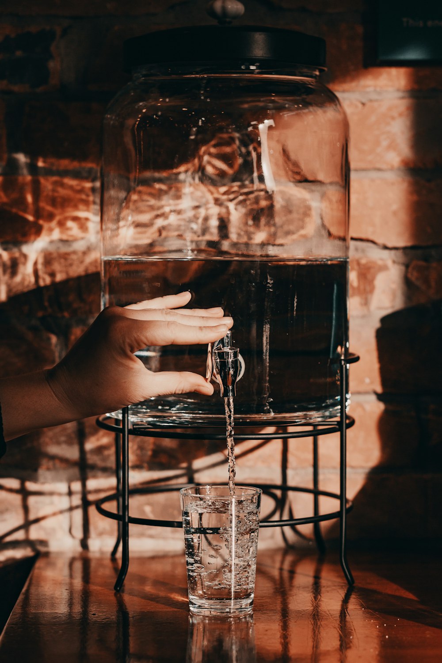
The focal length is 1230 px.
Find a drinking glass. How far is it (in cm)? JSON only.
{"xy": [220, 547], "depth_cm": 105.9}
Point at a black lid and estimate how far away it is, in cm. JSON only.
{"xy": [225, 45], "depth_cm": 110.0}
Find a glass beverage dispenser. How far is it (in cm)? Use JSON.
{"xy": [234, 211], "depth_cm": 118.3}
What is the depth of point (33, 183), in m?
1.289
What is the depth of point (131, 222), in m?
1.192
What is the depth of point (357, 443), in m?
1.314
